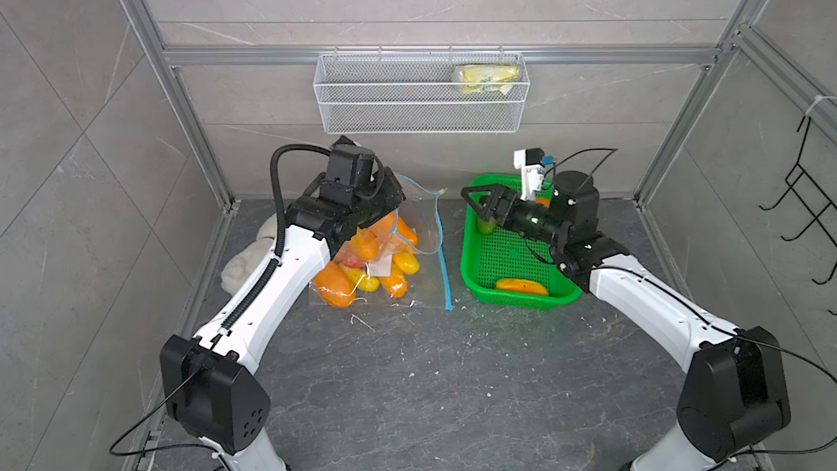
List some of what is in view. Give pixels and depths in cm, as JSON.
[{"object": "yellow packet in wire basket", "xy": [468, 72], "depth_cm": 87.1}]
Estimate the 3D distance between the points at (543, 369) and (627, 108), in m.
0.653
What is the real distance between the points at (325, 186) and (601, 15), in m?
0.691
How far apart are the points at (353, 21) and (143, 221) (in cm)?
60.0
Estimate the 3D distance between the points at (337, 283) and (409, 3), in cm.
60.2
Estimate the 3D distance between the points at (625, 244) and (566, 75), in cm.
46.1
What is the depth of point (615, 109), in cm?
105.9
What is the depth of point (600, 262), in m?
0.610
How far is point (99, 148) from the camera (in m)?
0.771
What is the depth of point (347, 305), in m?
0.972
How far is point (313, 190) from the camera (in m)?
0.626
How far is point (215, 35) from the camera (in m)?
0.918
